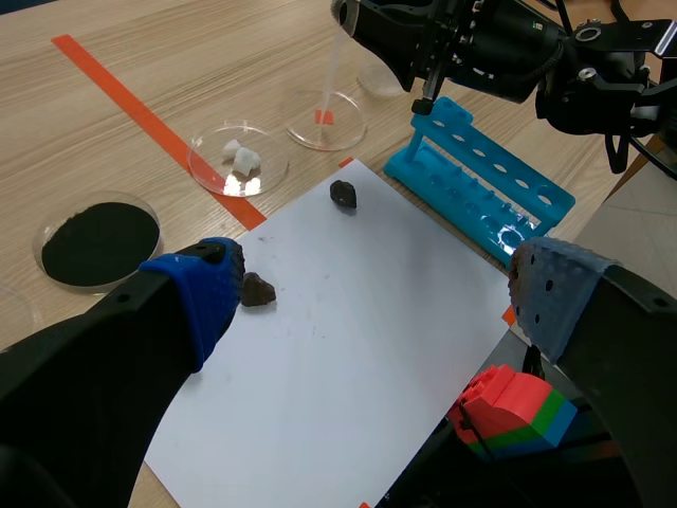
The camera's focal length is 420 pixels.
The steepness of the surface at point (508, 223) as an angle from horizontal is 6°.
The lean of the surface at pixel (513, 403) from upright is 72°.
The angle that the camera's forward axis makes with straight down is 34°.
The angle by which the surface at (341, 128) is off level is 1°.
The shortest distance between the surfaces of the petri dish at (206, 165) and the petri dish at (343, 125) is 2 cm.
